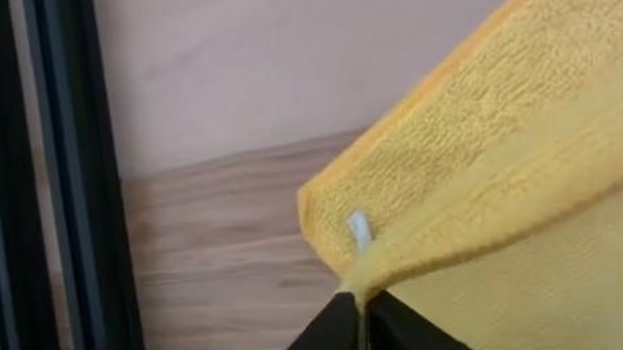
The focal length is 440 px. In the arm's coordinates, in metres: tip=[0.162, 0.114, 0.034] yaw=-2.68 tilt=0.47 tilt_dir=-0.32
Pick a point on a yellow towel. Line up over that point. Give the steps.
Yellow towel: at (543, 184)
Where the gripper would land: (395, 284)
Offset right in the picture ≈ 0.046 m
Offset up in the picture ≈ 0.033 m
Picture right, in the arm's axes = (cos(yaw), sin(yaw)) = (cos(-2.68), sin(-2.68)) = (-0.895, -0.445)
Picture up, in the arm's axes = (-sin(yaw), cos(yaw)) = (0.445, -0.895)
Move = offset right * picture right + offset up * picture up = 0.046 * (-0.895, -0.445) + 0.033 * (0.445, -0.895) = (-0.026, -0.050) m
New position = tip + move = (0.162, 0.114) + (-0.026, -0.050) = (0.136, 0.064) m
Length of the move = sqrt((-0.026)^2 + (-0.050)^2) = 0.056 m
Already lined up (within 0.02 m)? 0.056 >= 0.02, so no
